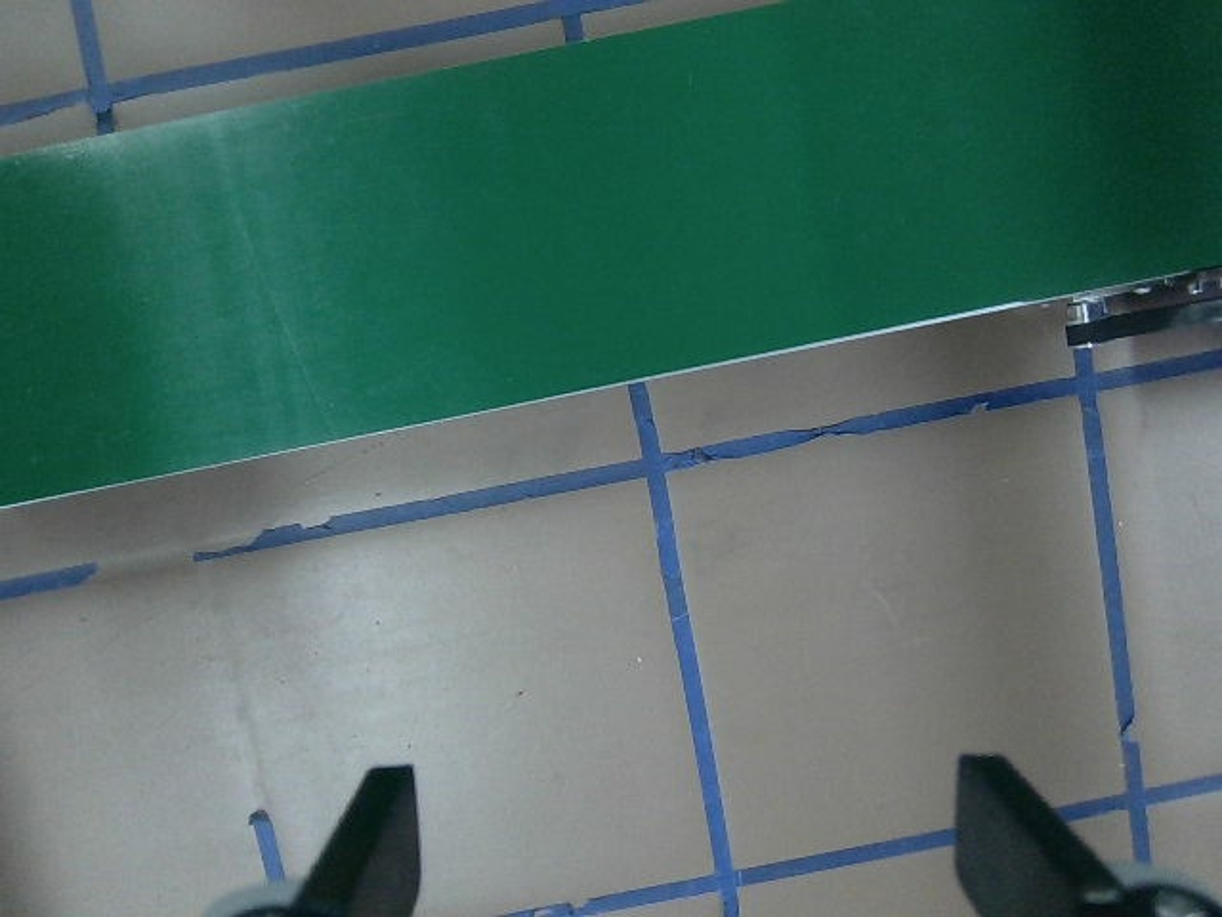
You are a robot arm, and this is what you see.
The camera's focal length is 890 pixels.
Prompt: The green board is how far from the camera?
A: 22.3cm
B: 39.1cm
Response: B

